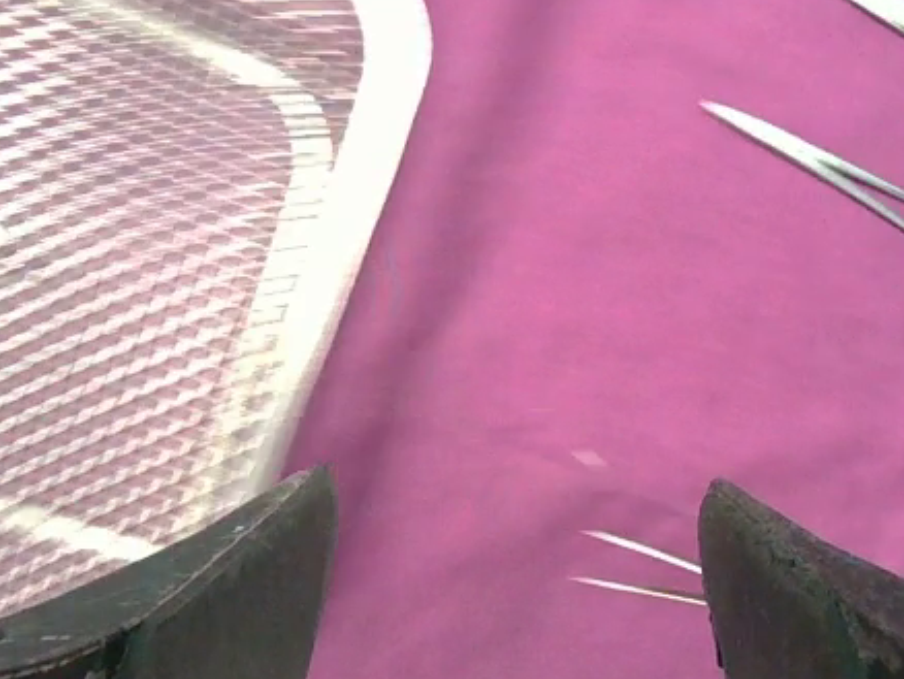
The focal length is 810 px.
How far to go forward till I'm level with the tweezers at [603, 537], in millimetres? Answer in JSON. Answer: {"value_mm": 64}
Operator question: is the tweezers at [603, 537] to the gripper's left in this view? Answer in JSON. Answer: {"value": false}
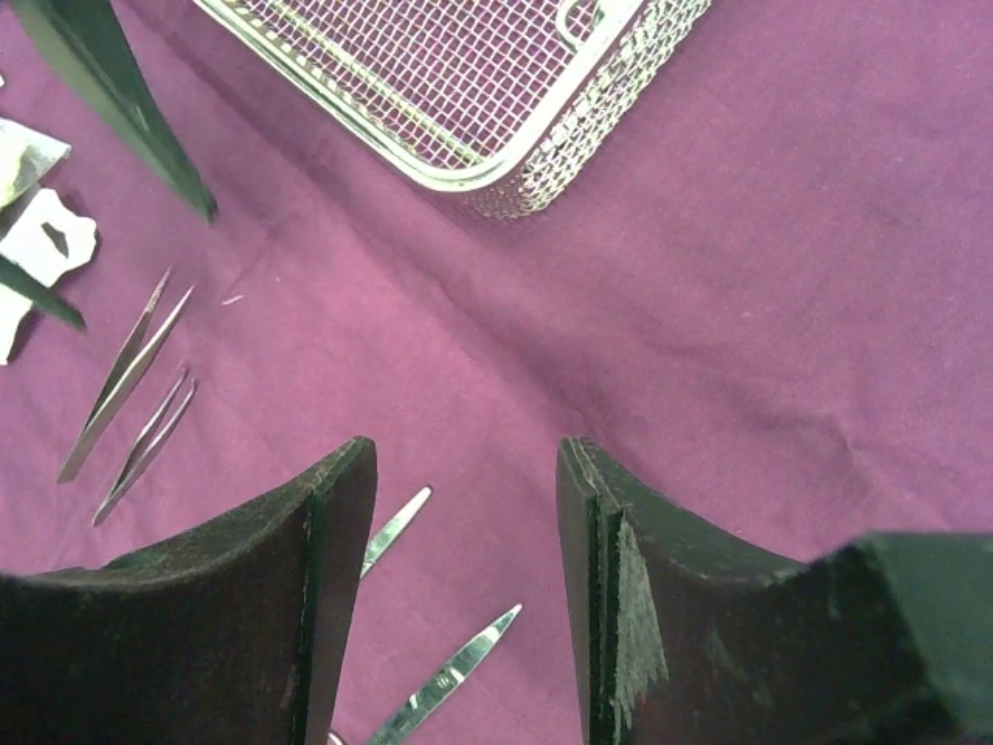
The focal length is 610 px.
How far to go forward till I'm level with the tweezers at [132, 360], in millimetres? Answer in JSON. Answer: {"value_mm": 121}
Operator question: is the tweezers at [132, 360] to the gripper's left in this view? Answer in JSON. Answer: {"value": true}
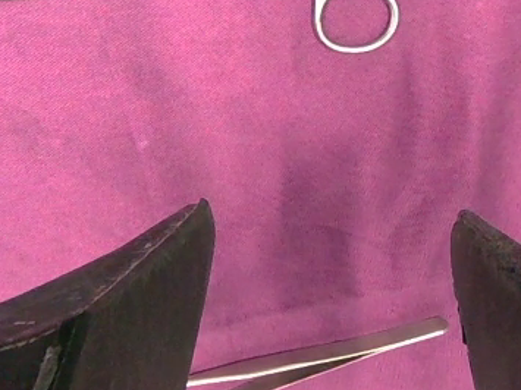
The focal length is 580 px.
Operator question: is the tweezers at [263, 376] to the gripper's left in this view? Answer in JSON. Answer: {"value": true}
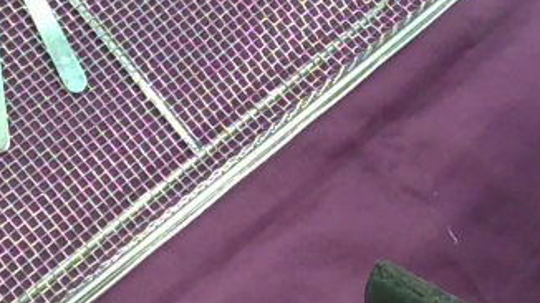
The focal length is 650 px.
Operator question: is the tweezers at [68, 68] to the gripper's left in this view? Answer in JSON. Answer: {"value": true}
